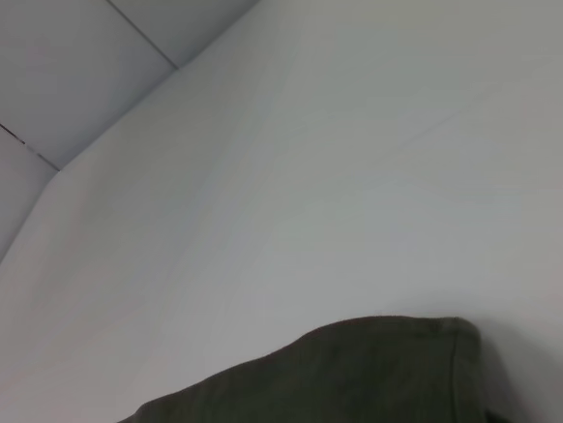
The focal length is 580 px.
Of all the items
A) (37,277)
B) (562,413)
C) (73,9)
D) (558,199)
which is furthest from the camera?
(73,9)

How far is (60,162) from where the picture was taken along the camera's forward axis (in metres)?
1.196

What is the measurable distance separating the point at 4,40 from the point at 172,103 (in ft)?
1.149

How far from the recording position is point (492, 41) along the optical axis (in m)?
0.388

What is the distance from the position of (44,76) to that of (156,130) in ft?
1.076

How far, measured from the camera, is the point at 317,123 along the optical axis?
0.496 m

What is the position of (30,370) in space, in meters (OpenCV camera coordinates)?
(-0.255, 0.161, 0.598)

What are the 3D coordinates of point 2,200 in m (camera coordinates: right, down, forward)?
(-0.522, -0.020, 1.105)

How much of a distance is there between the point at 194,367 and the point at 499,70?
0.267m

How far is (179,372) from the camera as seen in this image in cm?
39.1

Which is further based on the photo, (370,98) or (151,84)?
(151,84)

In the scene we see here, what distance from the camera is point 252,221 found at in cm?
46.3

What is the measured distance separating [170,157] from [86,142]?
19.34 inches

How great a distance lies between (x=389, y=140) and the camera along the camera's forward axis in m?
0.397

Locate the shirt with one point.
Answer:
(351,390)

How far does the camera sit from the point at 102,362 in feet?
1.603

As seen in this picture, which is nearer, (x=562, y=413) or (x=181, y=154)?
(x=562, y=413)

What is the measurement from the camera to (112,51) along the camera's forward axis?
3.282 ft
